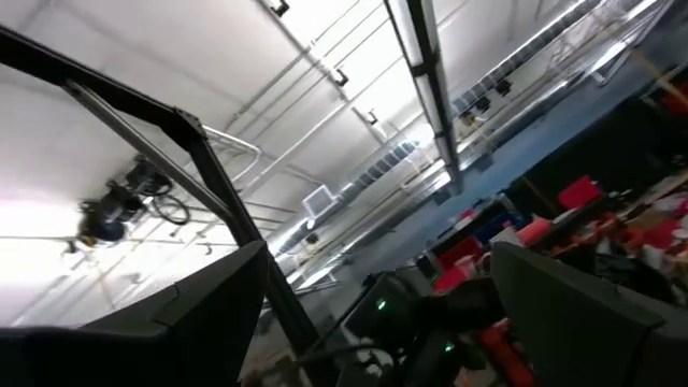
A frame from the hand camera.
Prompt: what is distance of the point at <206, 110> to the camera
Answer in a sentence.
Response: Relative to the camera, the point at <206, 110> sits at a depth of 2.46m.

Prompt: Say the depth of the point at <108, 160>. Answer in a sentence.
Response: The range from the camera to the point at <108, 160> is 2.31m.

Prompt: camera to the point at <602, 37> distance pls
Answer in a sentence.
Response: From where the picture was taken, the point at <602, 37> is about 4.24m away.

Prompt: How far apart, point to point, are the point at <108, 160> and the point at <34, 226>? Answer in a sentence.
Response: The point at <108, 160> and the point at <34, 226> sit about 0.72m from each other.

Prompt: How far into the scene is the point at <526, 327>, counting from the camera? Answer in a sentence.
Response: The depth of the point at <526, 327> is 0.09m.

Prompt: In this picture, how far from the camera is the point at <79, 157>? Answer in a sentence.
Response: The point at <79, 157> has a depth from the camera of 2.18m.

